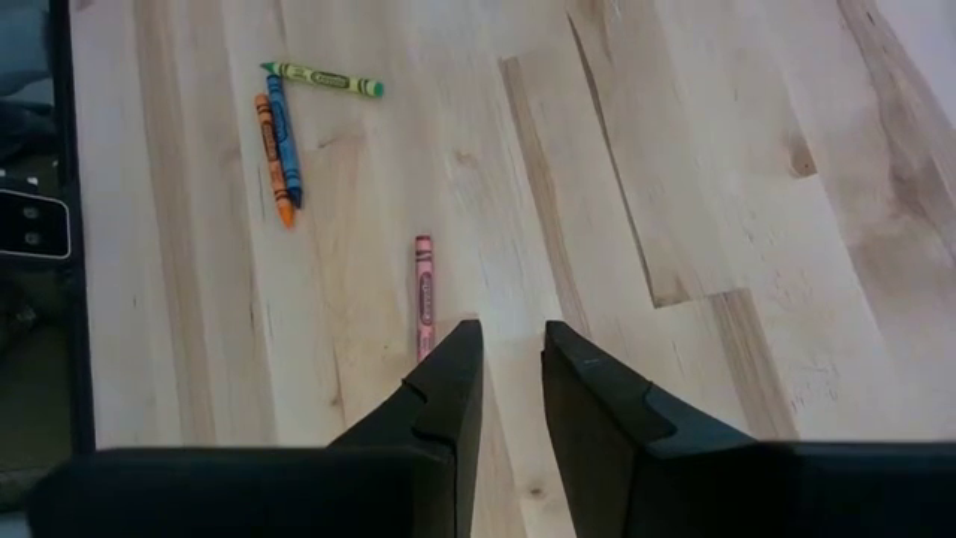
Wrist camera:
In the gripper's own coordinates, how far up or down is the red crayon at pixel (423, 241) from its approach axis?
Down 2.6 cm
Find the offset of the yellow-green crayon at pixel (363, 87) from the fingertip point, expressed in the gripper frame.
Left 7.8 cm; up 5.3 cm; forward 21.6 cm
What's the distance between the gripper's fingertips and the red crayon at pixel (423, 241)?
16.7 cm
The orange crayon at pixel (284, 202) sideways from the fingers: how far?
Left 12.6 cm
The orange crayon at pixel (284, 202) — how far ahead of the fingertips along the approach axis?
19.4 cm
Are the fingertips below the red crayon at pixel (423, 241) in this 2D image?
Yes
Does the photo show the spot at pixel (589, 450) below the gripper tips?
Yes
